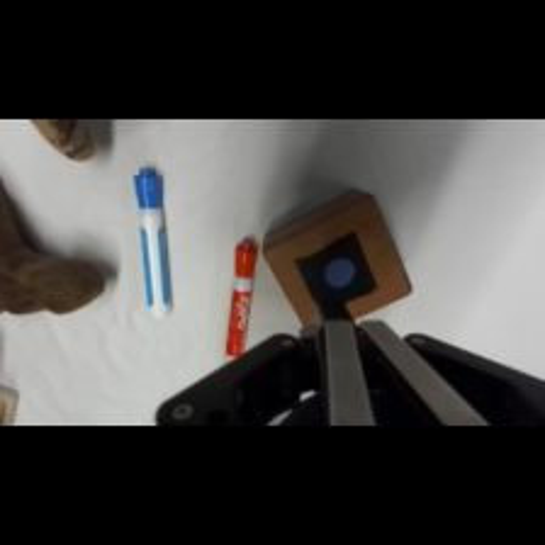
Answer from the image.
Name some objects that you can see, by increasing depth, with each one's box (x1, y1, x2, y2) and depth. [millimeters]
- brown wooden figurine: [32, 119, 95, 161]; 176 mm
- brown wooden block: [263, 190, 411, 326]; 196 mm
- blue marker: [134, 168, 173, 319]; 218 mm
- red marker: [226, 241, 258, 360]; 234 mm
- beige wooden object: [0, 387, 19, 426]; 295 mm

